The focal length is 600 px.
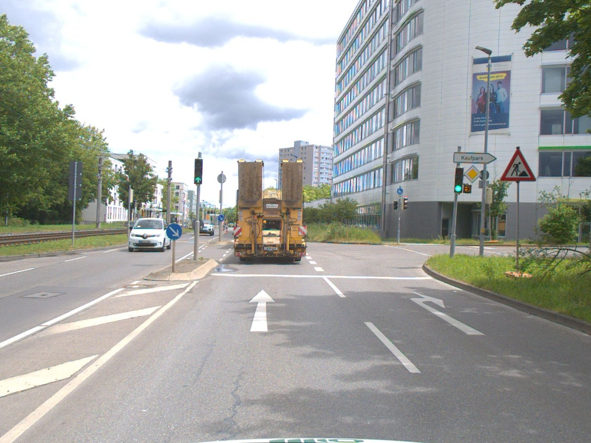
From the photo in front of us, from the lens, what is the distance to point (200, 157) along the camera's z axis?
2005cm

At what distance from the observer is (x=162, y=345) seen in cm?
723

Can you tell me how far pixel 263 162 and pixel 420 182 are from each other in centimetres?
3796

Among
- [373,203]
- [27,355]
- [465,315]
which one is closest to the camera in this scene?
[27,355]

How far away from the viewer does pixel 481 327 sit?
8944 mm

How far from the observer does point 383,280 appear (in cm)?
1571

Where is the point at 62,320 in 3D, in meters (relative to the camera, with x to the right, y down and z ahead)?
(-3.51, 1.43, 8.95)

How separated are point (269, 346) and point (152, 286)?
282 inches

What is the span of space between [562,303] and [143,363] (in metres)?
7.24

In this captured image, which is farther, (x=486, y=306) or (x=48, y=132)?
(x=48, y=132)

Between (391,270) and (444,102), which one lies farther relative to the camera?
(444,102)

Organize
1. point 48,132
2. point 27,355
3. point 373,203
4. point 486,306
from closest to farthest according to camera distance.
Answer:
point 27,355 < point 486,306 < point 48,132 < point 373,203

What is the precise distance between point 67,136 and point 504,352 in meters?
50.8

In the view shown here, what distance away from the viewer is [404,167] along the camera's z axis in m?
59.0

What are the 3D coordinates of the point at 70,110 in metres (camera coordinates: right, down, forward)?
(-20.35, -9.58, 53.62)

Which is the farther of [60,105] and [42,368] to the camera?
[60,105]

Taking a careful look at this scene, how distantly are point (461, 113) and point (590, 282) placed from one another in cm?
4278

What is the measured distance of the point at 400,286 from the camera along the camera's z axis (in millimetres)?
14362

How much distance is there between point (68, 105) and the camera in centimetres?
5320

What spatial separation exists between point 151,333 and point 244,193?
1243 cm

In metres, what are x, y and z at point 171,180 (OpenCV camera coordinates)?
(-15.06, -4.78, 72.20)

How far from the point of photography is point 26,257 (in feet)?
71.2

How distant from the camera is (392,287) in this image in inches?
554
